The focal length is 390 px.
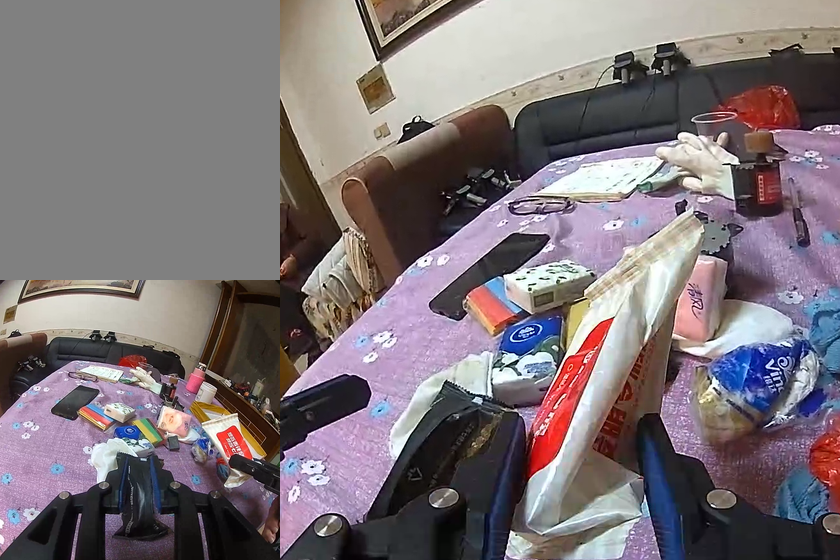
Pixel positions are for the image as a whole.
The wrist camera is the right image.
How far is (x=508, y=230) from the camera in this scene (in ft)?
2.013

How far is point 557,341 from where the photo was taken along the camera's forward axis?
295 millimetres

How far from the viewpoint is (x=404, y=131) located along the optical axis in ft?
7.361

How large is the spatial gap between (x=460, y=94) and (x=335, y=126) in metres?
1.313

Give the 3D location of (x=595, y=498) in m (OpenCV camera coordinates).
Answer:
(0.009, 0.057, 0.091)

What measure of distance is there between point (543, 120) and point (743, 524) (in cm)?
188.7

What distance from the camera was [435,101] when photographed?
2.171 meters

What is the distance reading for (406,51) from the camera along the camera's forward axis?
2.017m

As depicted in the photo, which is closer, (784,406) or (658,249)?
(658,249)

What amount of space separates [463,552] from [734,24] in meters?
1.903

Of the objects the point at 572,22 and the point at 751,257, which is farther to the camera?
the point at 572,22

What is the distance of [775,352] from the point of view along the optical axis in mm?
199

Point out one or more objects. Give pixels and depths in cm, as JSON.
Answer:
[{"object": "red label", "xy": [571, 397], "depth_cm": 10.3}]

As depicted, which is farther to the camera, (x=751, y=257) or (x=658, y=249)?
(x=751, y=257)

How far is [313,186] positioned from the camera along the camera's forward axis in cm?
290.1

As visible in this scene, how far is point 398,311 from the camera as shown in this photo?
1.588 ft

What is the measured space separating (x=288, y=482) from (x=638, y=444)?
1.091 feet

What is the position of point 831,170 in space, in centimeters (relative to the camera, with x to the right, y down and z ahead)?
(38.7, -17.1, 45.4)
